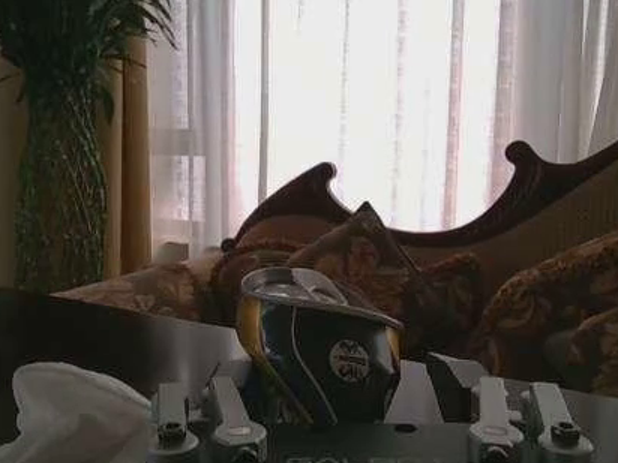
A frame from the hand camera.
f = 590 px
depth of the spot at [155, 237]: 2.78 m
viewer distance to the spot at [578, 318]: 1.17 m
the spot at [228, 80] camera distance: 2.50 m
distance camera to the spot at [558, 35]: 1.95 m
